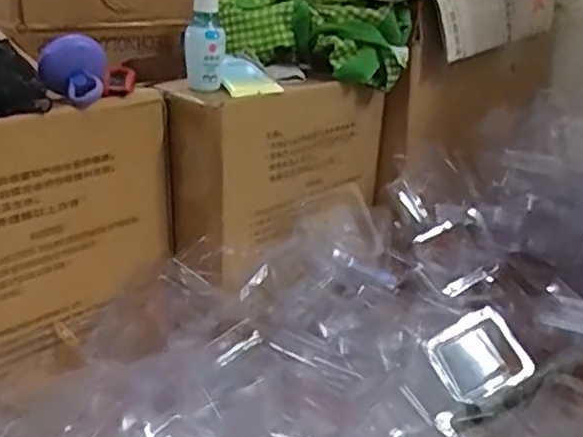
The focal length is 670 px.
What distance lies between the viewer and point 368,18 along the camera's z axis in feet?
2.446

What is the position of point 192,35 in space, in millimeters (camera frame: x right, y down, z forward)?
(-94, -174, 638)

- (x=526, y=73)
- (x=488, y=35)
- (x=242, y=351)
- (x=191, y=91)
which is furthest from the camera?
(x=526, y=73)

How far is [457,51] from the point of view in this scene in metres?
0.800

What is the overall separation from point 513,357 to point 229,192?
0.322 meters

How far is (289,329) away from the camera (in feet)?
2.123

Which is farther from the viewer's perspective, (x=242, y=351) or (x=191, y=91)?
(x=191, y=91)

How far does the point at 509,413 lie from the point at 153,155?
16.38 inches

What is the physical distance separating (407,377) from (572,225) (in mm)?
331

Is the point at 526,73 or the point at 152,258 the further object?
the point at 526,73

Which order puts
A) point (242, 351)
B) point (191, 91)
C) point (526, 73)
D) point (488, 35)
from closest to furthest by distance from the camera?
1. point (242, 351)
2. point (191, 91)
3. point (488, 35)
4. point (526, 73)

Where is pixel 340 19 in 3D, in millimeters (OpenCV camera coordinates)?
(54, -219, 744)

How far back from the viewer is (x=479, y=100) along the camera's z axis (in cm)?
93.1

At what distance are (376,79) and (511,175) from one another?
20.2 cm

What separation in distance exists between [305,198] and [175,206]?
0.156m

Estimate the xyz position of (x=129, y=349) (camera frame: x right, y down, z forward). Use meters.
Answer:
(-0.165, 0.133, 0.677)

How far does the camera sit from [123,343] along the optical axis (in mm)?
672

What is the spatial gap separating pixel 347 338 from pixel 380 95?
30.4cm

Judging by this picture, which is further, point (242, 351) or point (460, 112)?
point (460, 112)

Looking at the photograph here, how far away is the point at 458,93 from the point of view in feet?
2.887

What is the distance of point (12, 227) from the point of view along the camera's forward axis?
1.859ft

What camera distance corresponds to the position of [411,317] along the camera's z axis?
68.9 centimetres

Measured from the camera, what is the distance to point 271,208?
721mm
